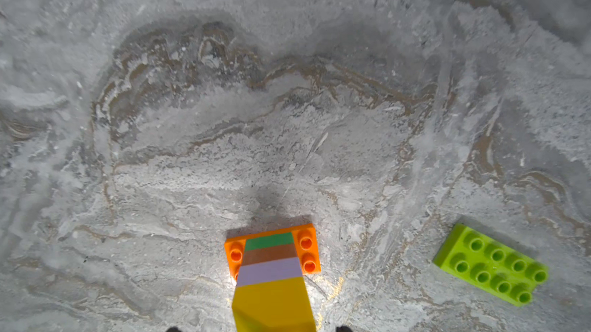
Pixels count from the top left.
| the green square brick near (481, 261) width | 31 millimetres |
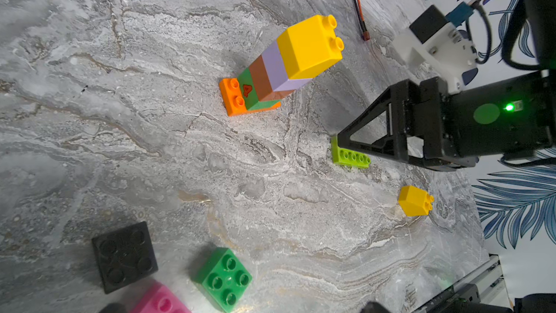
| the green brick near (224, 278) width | 36 millimetres |
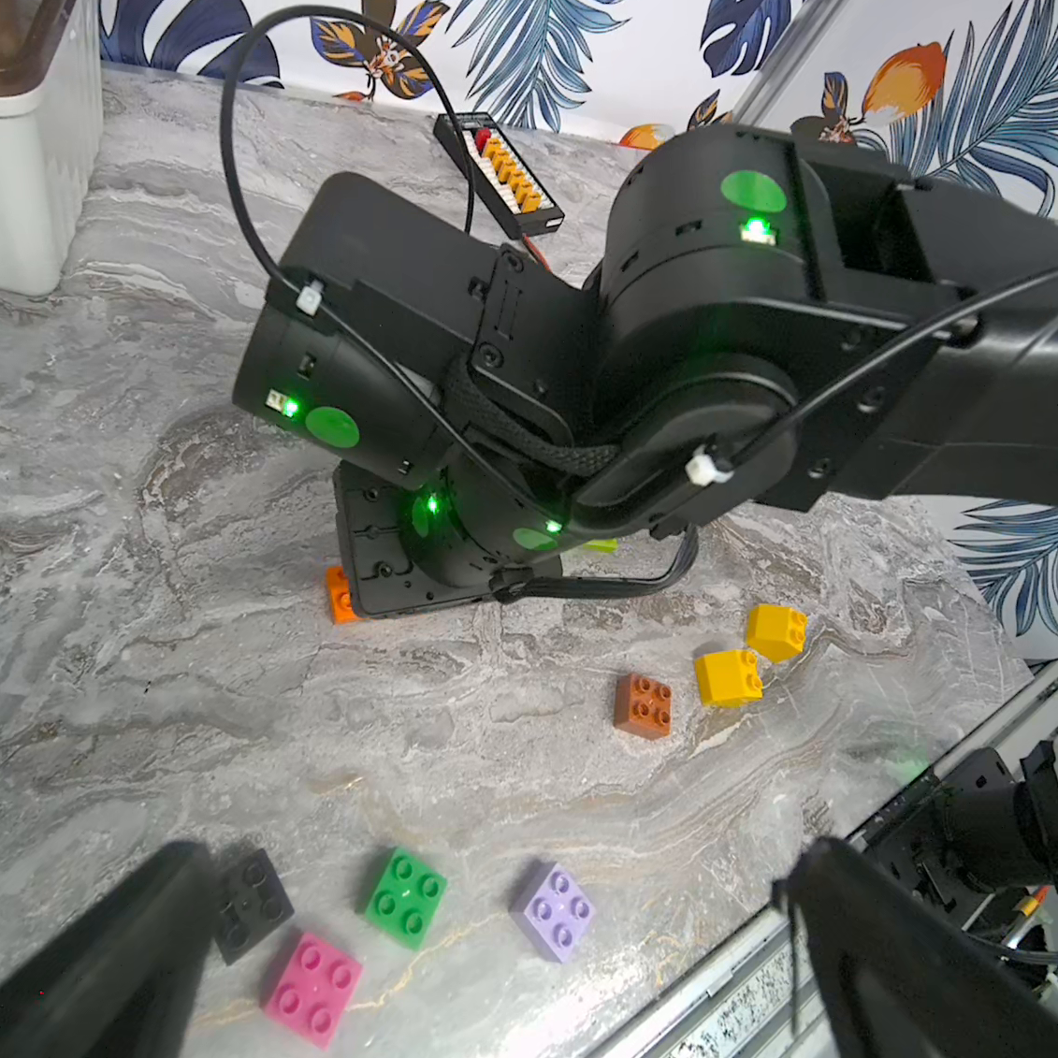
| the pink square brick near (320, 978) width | 32 millimetres |
